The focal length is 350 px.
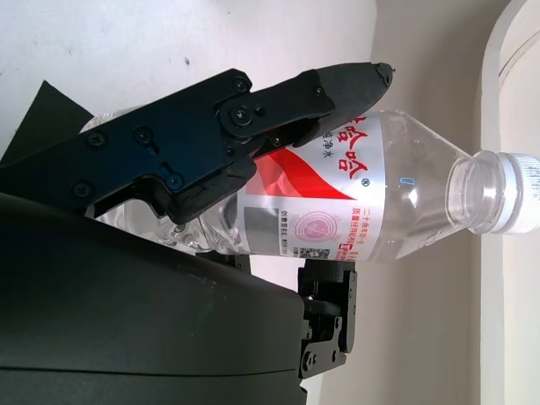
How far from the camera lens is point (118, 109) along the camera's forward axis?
0.178 meters

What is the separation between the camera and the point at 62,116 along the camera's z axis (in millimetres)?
153

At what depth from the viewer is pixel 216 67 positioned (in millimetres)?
246

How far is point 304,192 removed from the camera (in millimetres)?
104

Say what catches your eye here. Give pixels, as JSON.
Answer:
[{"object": "bottle", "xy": [370, 214]}]
